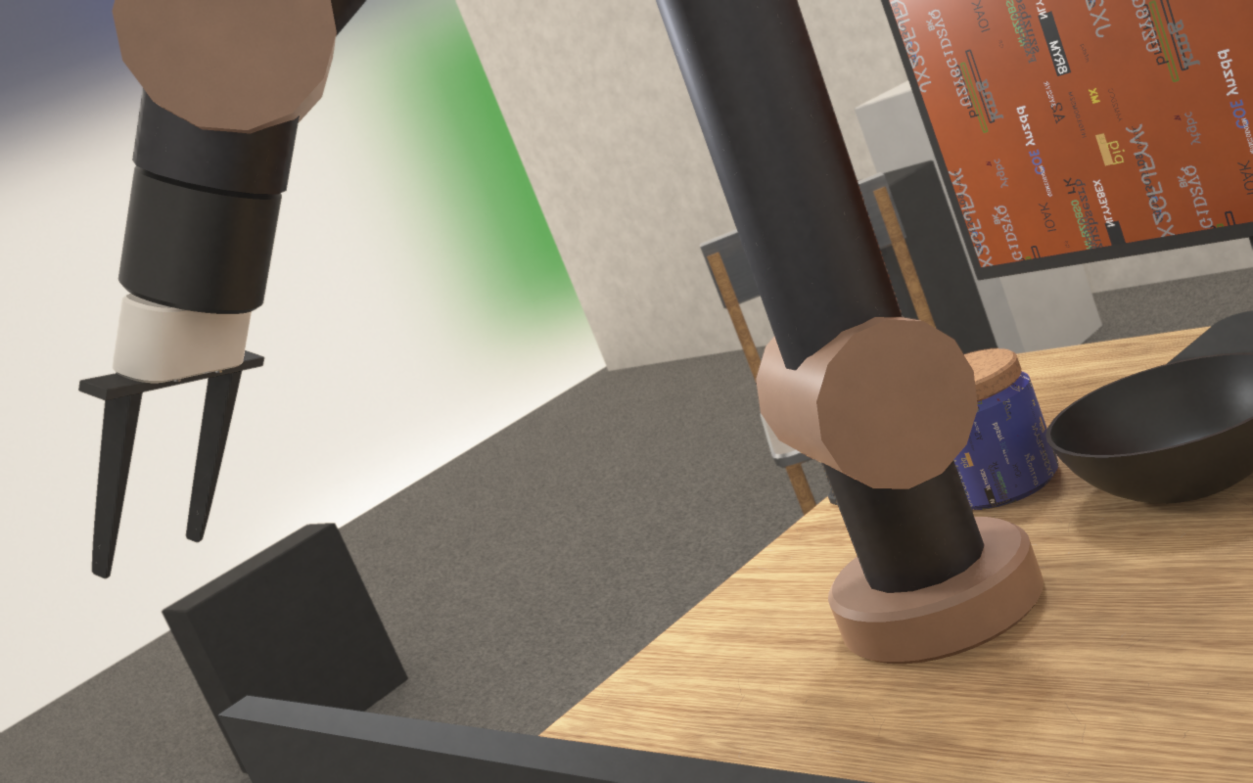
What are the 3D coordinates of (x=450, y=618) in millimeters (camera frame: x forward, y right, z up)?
(3969, -514, -663)

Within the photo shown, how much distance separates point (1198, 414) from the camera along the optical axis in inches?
36.63

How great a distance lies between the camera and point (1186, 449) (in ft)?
2.648

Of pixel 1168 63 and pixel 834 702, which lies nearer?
pixel 834 702

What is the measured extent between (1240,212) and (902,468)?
413 mm

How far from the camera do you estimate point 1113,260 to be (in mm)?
4476

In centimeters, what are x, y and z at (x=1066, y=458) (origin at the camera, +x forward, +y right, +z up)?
(86.9, 28.2, -4.3)

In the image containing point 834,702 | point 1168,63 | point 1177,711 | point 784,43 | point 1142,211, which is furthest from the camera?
point 1142,211

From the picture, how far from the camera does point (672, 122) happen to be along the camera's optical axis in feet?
18.290

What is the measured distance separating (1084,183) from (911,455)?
425mm

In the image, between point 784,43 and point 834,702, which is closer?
point 784,43

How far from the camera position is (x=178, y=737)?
12.810 ft

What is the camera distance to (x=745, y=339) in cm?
296.3

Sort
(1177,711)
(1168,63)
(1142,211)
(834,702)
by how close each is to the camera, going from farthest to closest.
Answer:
(1142,211)
(1168,63)
(834,702)
(1177,711)

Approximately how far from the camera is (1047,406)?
1.124m

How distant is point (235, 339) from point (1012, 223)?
0.695 meters

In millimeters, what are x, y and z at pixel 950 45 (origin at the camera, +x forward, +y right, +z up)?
(1120, 267, 286)

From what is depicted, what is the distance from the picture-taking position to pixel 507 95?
20.381ft

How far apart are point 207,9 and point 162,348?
166mm

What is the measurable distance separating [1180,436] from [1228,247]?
360.9 cm

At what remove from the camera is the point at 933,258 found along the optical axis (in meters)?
3.139

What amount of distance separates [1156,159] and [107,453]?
2.551ft

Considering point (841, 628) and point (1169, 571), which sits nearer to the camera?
point (1169, 571)
